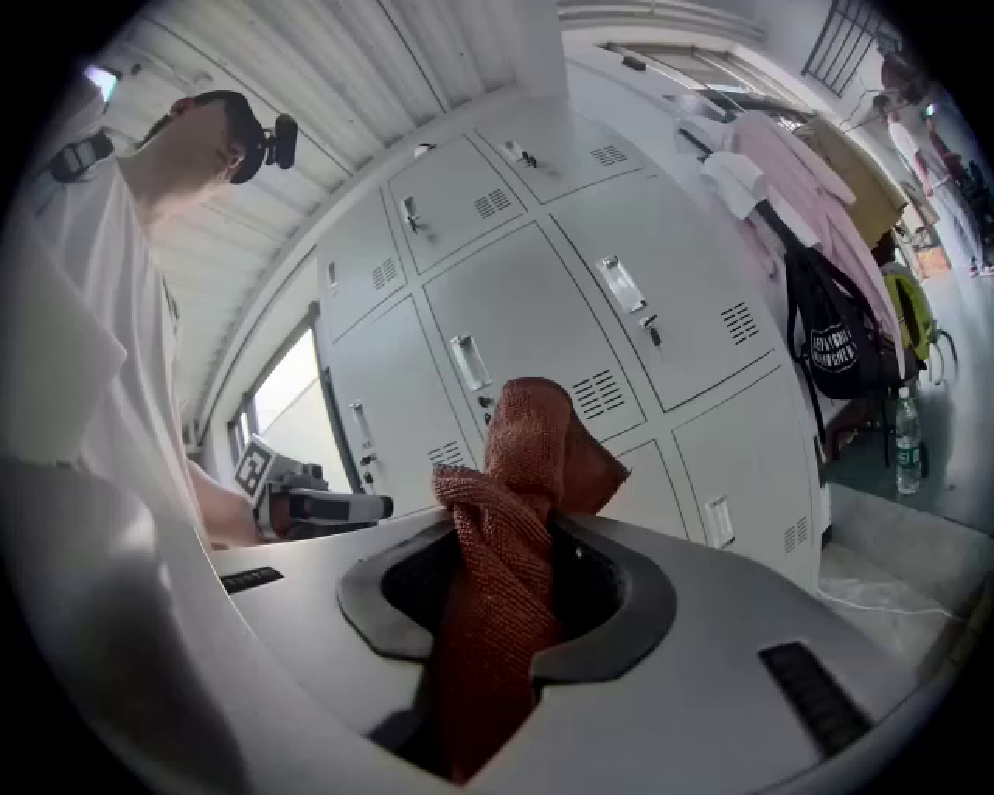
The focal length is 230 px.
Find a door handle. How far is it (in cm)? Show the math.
Pixel: (463, 347)
Opposite edges: (458, 335), (480, 387)
Apparent span = √((480 - 458)² + (387 - 335)²) = 56 px
Physical span ≈ 10.1 cm
Distance = focal length × physical span / apparent span = 230 × 10.1 / 56 = 41.5 cm
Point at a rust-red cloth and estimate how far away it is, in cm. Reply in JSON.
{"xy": [544, 461], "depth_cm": 9.1}
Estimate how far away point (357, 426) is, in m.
0.473
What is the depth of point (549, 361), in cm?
35.4
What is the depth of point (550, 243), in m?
0.362
